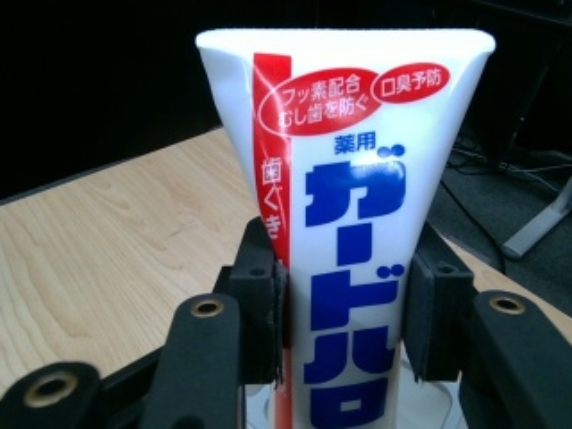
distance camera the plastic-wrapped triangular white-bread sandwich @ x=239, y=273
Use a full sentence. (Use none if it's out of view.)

none

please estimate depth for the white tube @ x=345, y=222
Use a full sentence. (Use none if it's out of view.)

The camera sees the white tube @ x=345, y=222 at a depth of 3.0 in.

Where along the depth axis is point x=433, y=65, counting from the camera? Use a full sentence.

The camera sees point x=433, y=65 at a depth of 2.7 in.

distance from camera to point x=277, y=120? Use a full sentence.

Point x=277, y=120 sits 2.8 in from the camera.

